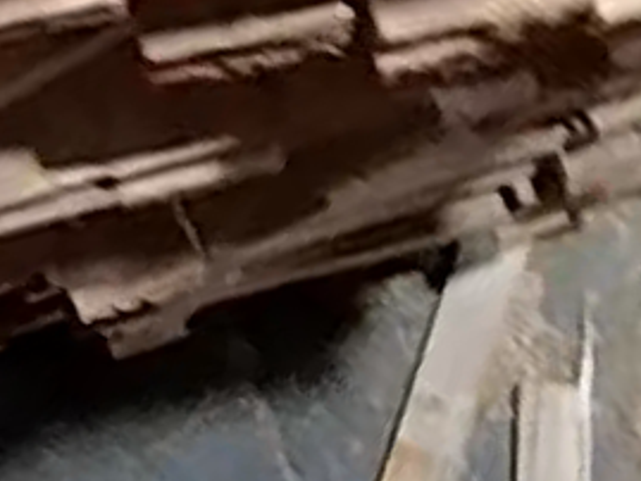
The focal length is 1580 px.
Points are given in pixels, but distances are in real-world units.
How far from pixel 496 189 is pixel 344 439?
28.6 centimetres

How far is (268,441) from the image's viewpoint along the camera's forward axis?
1.38 m

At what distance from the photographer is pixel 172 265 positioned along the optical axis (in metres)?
0.72

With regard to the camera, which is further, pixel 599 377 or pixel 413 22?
pixel 599 377

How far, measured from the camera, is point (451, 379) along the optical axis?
1398 mm

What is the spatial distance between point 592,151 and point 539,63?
2.021 feet

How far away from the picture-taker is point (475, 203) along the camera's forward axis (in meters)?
1.26

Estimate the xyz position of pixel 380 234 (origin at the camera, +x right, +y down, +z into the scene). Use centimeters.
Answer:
(4.7, -0.5, 124.5)

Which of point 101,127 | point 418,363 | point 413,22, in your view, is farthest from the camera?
point 418,363

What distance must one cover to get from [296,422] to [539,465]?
8.37 inches

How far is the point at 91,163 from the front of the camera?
561 mm

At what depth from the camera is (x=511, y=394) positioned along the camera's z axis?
55.09 inches

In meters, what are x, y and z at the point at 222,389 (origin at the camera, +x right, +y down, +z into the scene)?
(-0.086, 0.131, 1.388)

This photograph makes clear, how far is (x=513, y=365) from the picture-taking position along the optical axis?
1.41m

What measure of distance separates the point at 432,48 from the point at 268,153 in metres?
0.12

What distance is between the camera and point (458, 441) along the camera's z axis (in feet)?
4.52

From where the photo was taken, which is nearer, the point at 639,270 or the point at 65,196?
the point at 65,196

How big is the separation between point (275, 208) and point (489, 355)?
710mm

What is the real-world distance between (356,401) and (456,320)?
116 millimetres

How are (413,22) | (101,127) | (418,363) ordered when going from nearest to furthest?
(413,22) → (101,127) → (418,363)

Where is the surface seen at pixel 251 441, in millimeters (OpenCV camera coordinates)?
(-61, 176, 1381)

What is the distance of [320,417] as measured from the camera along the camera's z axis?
4.557 ft
